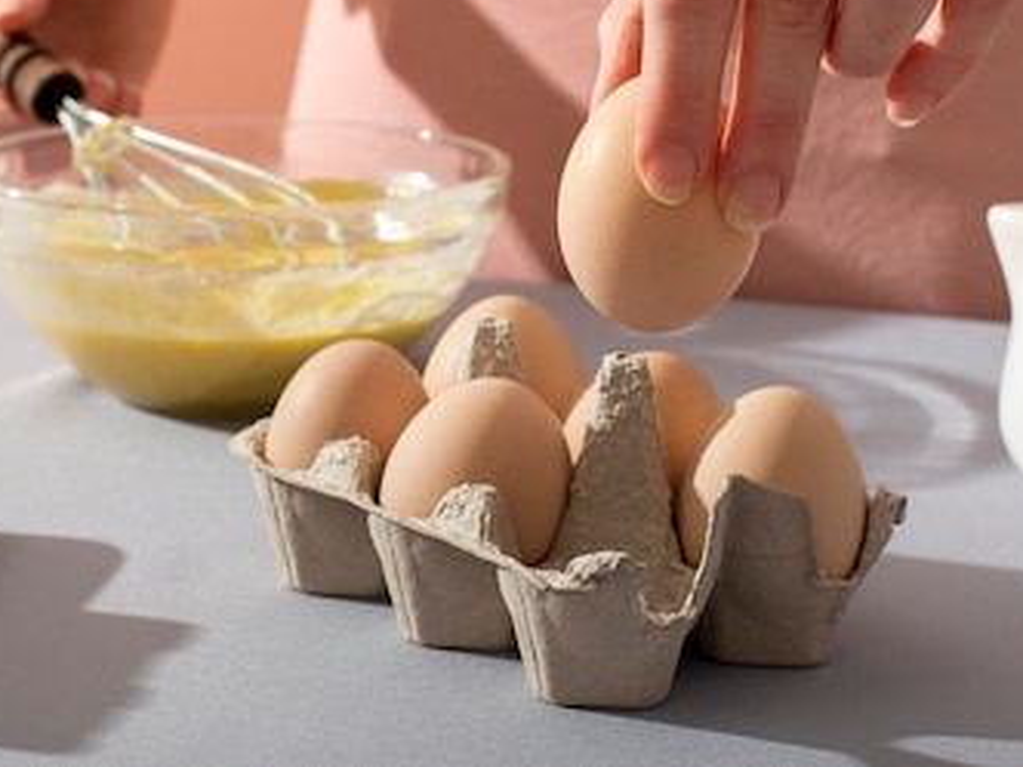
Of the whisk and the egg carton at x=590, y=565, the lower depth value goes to the egg carton.
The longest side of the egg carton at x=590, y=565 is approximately 0.135 m.
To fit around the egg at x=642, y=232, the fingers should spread 0.040 m.
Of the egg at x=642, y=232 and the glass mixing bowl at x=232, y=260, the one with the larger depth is the glass mixing bowl.
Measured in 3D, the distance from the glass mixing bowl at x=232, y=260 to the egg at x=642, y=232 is 0.220 m.
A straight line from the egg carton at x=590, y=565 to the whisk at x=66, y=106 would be 0.413 m long.
